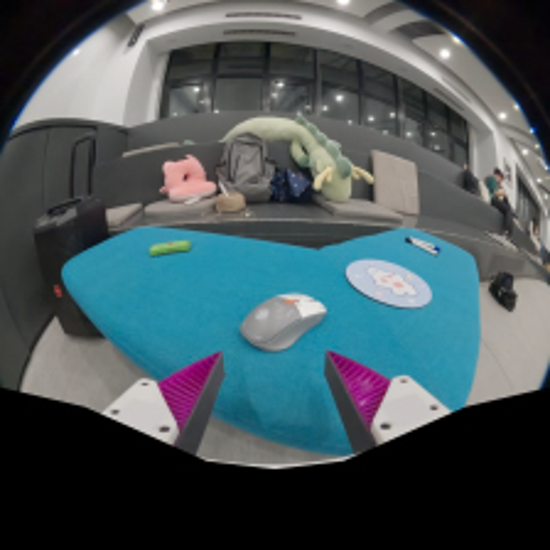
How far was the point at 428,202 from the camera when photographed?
4.989 feet

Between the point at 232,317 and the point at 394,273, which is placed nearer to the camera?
the point at 232,317

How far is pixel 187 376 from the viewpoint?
11.6 cm

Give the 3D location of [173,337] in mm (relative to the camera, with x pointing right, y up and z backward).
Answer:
(-138, -86, -259)

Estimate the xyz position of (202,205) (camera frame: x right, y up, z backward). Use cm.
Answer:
(-35.9, 34.2, -98.4)

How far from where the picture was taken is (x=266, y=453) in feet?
1.453

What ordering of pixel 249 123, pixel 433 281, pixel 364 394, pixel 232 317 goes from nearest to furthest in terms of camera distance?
pixel 364 394 < pixel 232 317 < pixel 433 281 < pixel 249 123

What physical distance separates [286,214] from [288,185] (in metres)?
0.352

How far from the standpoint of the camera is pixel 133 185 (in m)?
1.150

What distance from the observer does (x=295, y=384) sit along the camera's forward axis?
0.208 metres

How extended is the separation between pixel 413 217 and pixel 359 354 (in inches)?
59.10

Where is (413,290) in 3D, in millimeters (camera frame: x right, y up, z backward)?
(281, -34, -371)

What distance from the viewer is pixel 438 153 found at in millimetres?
2543

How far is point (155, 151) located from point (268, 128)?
77.4 centimetres

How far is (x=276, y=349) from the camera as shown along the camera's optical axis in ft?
0.816

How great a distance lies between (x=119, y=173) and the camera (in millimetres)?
1079

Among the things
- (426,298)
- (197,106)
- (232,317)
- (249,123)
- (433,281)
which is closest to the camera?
(232,317)

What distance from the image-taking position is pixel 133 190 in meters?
1.165

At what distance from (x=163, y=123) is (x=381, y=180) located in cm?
193.6

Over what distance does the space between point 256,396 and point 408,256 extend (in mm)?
590

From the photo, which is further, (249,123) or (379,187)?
(379,187)

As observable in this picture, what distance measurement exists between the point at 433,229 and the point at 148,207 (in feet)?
5.439

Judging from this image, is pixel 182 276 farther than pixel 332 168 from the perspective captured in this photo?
No
